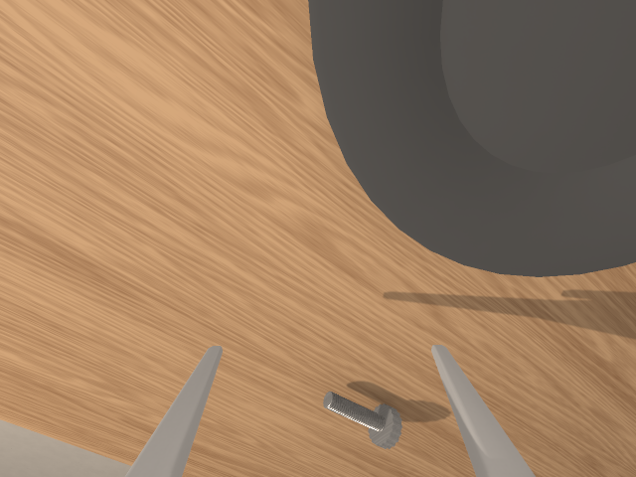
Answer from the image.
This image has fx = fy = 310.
[request] Do we move right or left to line up with point x=425, y=361?
[reply] That's right.
[request] My fingers vs the bolt: how far apart, left to right (cm)?
[reply] 3.5 cm right, roughly.
[request] How far is point x=388, y=164 from the end effector fingertips (cm)?
[reply] 7.5 cm from the fingertips.
[request] What distance along the pointing axis separates the jaws from the bolt (cm)?
[reply] Still 2.7 cm.
[request] If the gripper were to line up with point x=222, y=1, would it shift left or right?
[reply] Left, as far as I can tell.
[request] How far past the fingertips, in the pointing direction, is point x=425, y=361 (cm)?
[reply] Around 4.2 cm forward.
